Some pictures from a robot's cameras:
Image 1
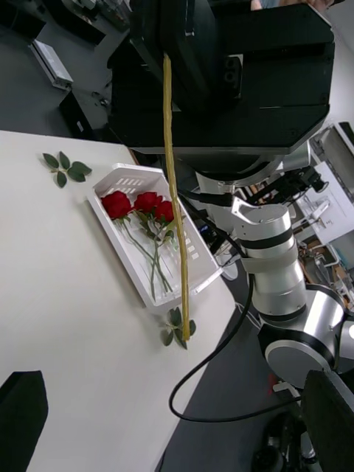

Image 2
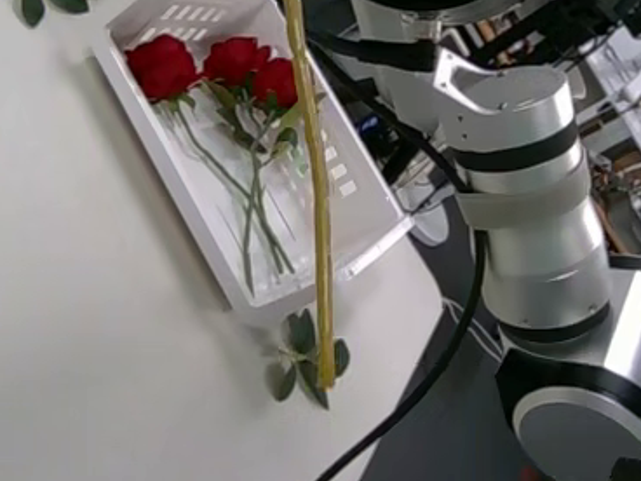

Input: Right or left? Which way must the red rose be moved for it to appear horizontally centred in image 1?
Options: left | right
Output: right
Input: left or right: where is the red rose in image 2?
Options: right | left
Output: left
